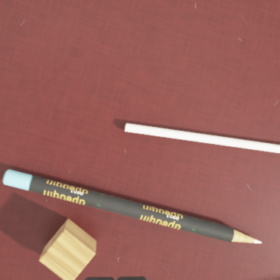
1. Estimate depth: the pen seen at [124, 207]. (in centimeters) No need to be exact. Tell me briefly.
The distance between the lens and the pen seen at [124, 207] is 20cm.
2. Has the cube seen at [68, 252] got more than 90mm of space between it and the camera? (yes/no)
Yes
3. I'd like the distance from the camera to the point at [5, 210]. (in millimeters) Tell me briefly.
The point at [5, 210] has a depth from the camera of 197mm.
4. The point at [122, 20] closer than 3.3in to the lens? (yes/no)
No
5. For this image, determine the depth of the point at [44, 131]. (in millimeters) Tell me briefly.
The distance from the camera to the point at [44, 131] is 197mm.
